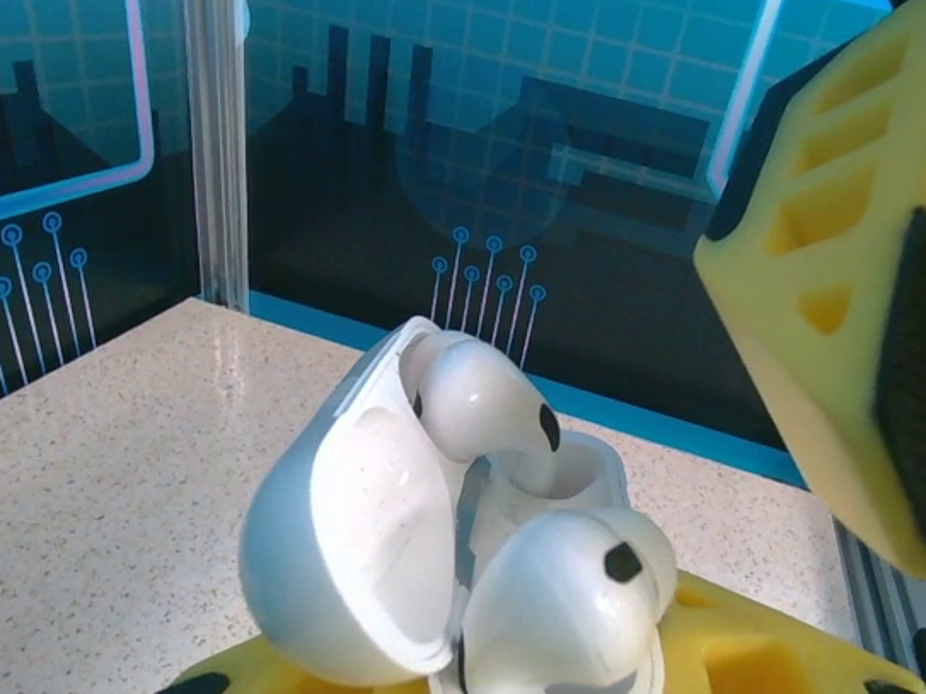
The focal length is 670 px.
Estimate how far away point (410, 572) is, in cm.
6.6
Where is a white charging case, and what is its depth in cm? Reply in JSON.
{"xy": [357, 537], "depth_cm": 6.2}
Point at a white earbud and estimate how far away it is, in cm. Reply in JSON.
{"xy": [478, 406], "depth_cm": 8.2}
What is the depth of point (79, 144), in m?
0.554
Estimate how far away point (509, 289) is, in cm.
70.4
